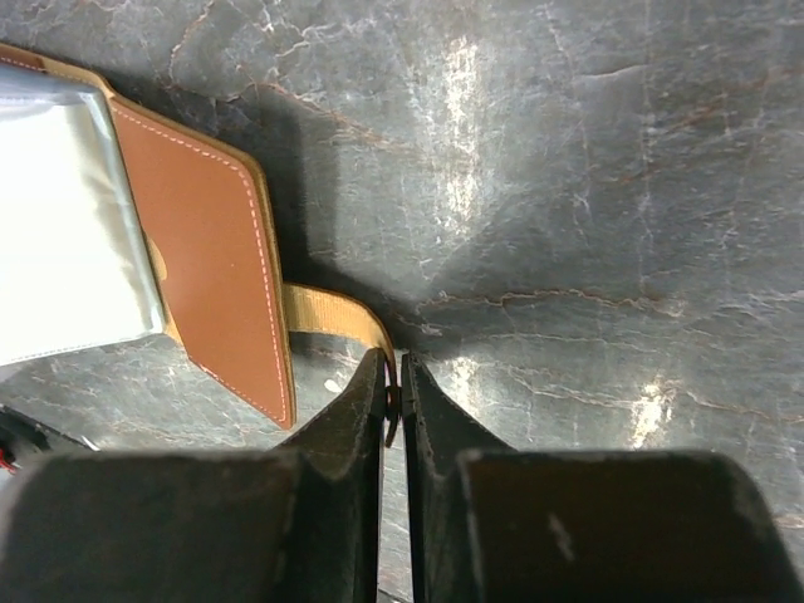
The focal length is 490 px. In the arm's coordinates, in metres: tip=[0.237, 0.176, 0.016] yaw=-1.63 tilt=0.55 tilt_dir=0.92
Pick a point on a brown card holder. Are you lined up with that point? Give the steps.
Brown card holder: pixel (199, 191)
Spot straight below the gripper: (401, 349)
Gap right in the picture ≈ -0.052 m
Gap up in the picture ≈ 0.049 m
Picture right, in the arm's axes = (cos(yaw), sin(yaw)) = (cos(-1.63), sin(-1.63)) = (-0.059, -0.998)
Picture up, in the arm's axes = (-sin(yaw), cos(yaw)) = (0.998, -0.059)
Move = gap right × picture right + gap up × picture up = -0.052 × (-0.059, -0.998) + 0.049 × (0.998, -0.059) = (0.052, 0.049) m
Target = tip + move = (0.237, 0.176) + (0.052, 0.049) = (0.289, 0.225) m
Distance to move = √(0.052² + 0.049²) = 0.071 m
Lined up (within 0.02 m)? 0.071 ≥ 0.02, so no
